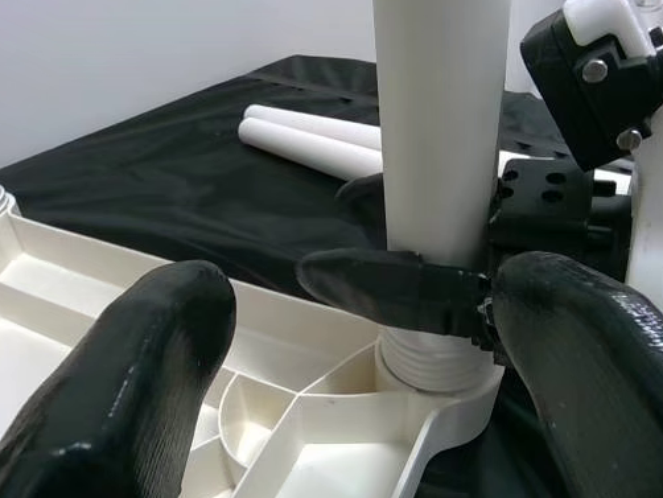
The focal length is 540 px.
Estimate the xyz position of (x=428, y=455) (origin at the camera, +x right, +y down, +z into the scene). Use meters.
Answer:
(0.038, 0.080, 0.211)

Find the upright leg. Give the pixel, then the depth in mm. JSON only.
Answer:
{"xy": [440, 93], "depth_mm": 158}

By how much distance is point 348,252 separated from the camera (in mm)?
199

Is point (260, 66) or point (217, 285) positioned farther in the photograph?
point (260, 66)

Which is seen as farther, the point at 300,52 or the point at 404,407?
the point at 300,52

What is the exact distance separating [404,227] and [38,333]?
0.205 metres

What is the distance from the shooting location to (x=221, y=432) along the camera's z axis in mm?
212

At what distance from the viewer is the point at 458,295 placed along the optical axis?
179mm

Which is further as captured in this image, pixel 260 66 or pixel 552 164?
pixel 260 66

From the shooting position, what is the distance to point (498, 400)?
0.776ft

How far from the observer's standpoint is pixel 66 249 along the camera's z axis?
0.304m

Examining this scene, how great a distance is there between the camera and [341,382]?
0.233 metres

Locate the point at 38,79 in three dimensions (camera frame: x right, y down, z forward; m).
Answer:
(-0.266, -0.154, 0.473)

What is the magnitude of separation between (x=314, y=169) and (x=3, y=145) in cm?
28.6

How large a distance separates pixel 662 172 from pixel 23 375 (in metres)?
0.276

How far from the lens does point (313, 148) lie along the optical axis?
1.387 ft

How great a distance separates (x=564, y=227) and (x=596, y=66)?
4.7 cm

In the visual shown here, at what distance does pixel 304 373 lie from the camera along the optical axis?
0.832ft
